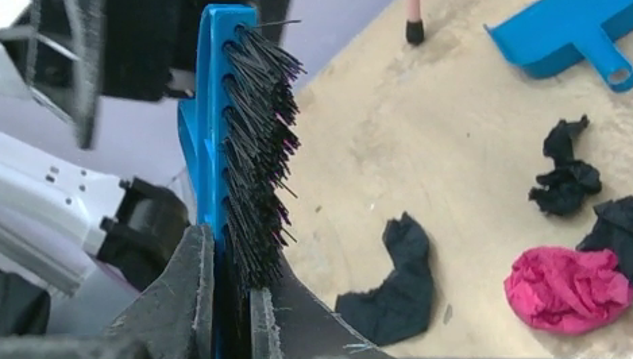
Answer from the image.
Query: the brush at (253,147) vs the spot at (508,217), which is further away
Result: The spot at (508,217)
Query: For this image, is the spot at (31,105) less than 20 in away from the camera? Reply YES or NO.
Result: NO
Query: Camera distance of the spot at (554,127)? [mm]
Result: Roughly 472 mm
